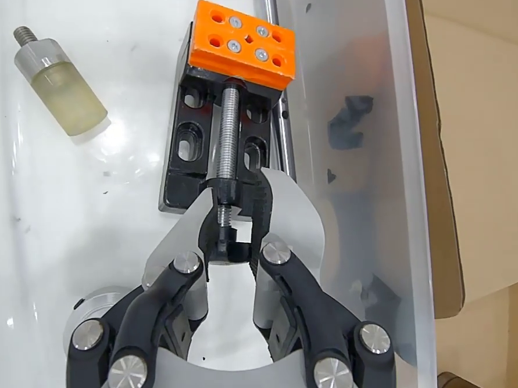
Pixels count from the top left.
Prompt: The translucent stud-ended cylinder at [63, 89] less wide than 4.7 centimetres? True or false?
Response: true

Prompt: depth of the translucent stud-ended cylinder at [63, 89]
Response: 0.144 metres

